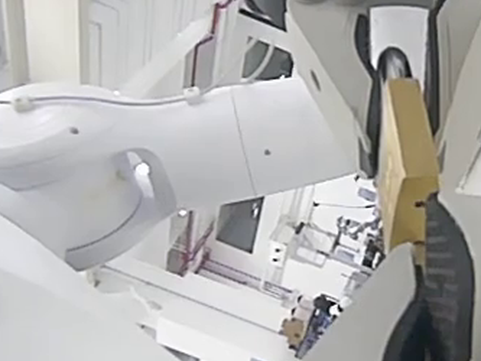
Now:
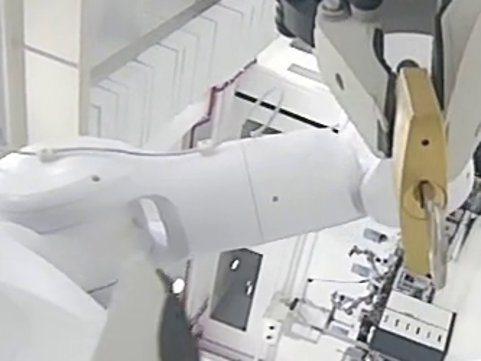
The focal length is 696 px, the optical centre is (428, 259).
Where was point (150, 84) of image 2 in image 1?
[152, 2]
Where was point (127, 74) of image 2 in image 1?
out of view
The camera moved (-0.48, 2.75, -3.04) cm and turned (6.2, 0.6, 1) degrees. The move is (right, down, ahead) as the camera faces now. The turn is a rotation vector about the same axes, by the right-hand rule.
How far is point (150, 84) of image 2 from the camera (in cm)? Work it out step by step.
Same point in image 1: (152, 2)
Lens distortion: too large to triangulate
Depth ≈ 504.7 cm
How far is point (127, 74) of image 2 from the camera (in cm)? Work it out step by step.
Same point in image 1: out of view, so can't triangulate
Depth ≈ 485.6 cm
